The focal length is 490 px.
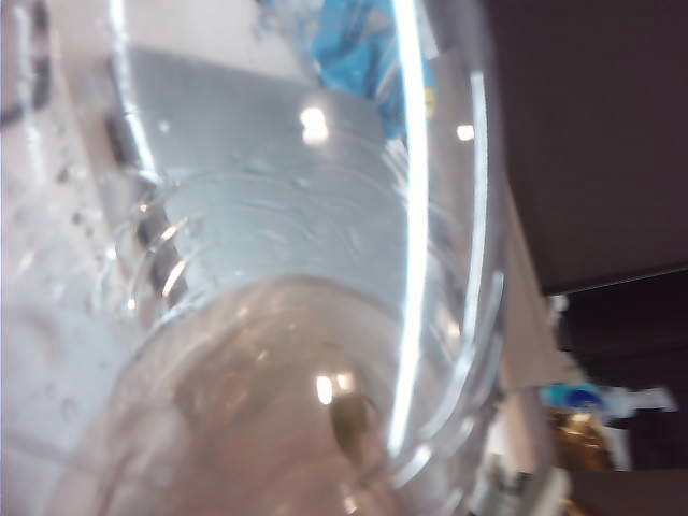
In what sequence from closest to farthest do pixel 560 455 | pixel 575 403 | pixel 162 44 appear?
pixel 162 44
pixel 560 455
pixel 575 403

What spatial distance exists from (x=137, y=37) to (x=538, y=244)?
44.1cm

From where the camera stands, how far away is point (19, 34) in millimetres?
186

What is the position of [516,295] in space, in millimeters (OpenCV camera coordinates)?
(176, 41, 518)

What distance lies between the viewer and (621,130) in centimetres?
47.7

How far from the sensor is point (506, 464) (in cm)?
47.1

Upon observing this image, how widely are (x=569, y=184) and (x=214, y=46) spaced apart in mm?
386

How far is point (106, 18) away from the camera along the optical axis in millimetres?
221

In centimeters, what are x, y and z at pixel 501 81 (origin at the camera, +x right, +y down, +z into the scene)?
(16.3, -18.9, 52.9)

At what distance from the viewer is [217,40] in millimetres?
279

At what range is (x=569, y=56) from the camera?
0.491 m

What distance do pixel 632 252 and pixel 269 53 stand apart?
39.7cm

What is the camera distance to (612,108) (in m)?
0.478

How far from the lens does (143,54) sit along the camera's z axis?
232mm

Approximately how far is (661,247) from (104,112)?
49.0 centimetres

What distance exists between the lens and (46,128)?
187 millimetres

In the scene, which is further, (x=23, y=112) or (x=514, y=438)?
(x=514, y=438)

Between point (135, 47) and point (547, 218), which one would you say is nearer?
point (135, 47)

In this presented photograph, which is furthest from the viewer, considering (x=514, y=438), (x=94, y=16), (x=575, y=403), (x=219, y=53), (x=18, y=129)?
(x=575, y=403)

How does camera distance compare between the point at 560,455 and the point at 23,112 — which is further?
the point at 560,455

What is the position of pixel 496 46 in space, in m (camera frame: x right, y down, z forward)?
(0.156, -0.225, 0.526)

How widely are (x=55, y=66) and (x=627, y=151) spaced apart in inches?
18.88

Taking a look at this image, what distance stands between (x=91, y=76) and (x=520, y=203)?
44.5 cm
